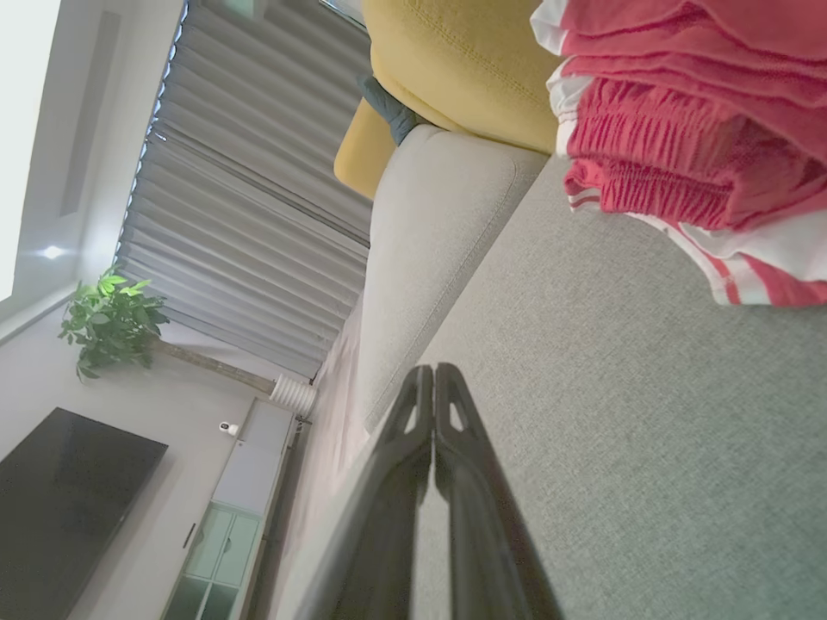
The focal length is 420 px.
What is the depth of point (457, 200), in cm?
72.7
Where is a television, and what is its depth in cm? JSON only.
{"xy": [23, 499], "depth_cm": 214.3}
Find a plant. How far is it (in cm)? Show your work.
Pixel: (109, 319)
Endpoints: (94, 284), (133, 364)
Size in pixels = √((133 - 94)² + (364 - 284)²) = 89 px
Actual size ≈ 71.1 cm
Depth = focal length × actual size / size in pixels = 420 × 71.1 / 89 = 335.5 cm
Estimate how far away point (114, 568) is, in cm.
215.0
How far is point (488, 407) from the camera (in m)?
0.28
